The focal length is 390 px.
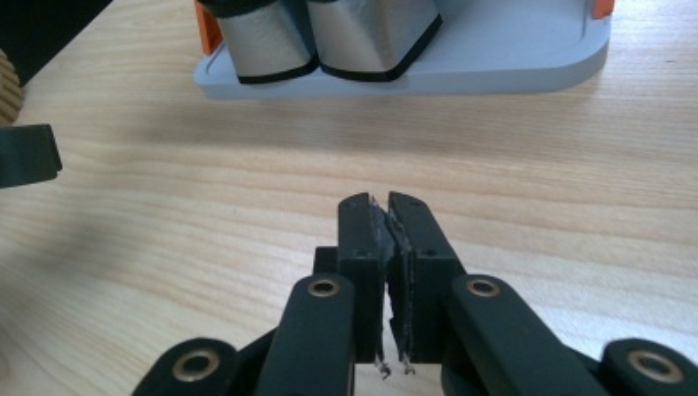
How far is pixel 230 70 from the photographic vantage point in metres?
0.25

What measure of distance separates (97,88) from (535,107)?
0.35 meters

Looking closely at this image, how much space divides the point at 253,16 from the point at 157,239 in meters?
0.12

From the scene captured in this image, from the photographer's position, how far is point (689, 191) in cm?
12.6

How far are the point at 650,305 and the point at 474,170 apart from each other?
0.238ft

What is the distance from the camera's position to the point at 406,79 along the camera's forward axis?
0.627 feet

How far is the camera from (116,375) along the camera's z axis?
160mm

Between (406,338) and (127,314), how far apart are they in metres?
0.16

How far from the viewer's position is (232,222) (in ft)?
0.62

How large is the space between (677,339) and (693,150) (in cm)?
6.7

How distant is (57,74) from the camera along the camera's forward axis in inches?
15.39

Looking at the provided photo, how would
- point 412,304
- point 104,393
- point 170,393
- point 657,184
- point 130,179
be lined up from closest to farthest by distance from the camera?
point 170,393 → point 412,304 → point 657,184 → point 104,393 → point 130,179

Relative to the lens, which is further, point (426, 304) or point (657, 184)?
point (657, 184)

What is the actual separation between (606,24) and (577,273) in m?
0.11

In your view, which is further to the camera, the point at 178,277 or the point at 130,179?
the point at 130,179

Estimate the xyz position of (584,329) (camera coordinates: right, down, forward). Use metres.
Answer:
(0.070, 0.039, 0.114)

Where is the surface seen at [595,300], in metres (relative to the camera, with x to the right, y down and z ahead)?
(0.075, 0.031, 0.117)

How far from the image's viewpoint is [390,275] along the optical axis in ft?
0.25

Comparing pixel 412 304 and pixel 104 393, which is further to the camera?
pixel 104 393

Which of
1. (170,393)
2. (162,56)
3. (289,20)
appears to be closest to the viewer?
(170,393)

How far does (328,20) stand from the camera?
175mm

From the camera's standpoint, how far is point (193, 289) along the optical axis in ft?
0.57

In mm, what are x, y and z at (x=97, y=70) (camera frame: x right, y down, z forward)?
(-237, -120, 361)
